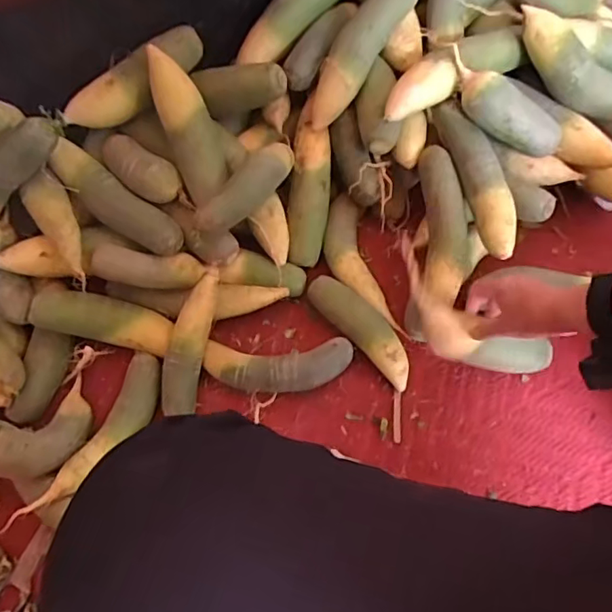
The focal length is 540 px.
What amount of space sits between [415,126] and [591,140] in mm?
227

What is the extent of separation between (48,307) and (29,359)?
8.3 cm

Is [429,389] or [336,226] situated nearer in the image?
[429,389]

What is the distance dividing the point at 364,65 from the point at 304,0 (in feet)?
0.46

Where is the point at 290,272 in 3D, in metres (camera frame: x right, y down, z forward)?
(-0.021, -0.046, 0.748)

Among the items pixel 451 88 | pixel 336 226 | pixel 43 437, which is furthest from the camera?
pixel 336 226

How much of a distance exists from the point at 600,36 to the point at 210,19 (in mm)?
528

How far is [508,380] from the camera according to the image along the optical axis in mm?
711

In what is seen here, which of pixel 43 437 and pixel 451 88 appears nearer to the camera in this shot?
pixel 43 437

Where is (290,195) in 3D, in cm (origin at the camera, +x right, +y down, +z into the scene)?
(-2.2, -15.5, 75.5)

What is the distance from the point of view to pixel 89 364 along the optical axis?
71.4 centimetres

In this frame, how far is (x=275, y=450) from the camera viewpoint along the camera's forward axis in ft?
0.86

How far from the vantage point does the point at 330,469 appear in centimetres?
26.6

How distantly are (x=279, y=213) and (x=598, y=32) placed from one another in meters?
0.48

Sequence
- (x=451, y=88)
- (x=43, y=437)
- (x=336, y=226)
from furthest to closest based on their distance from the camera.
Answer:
(x=336, y=226) > (x=451, y=88) > (x=43, y=437)

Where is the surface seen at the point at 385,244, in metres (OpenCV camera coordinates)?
(0.117, -0.091, 0.803)

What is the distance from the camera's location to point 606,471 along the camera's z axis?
0.65 meters

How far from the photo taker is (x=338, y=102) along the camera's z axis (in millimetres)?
726

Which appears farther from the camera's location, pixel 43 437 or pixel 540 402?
pixel 540 402

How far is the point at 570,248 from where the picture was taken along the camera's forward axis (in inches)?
31.29

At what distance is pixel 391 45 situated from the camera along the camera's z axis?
751mm

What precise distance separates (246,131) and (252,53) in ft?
0.34

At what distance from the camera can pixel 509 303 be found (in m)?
0.55
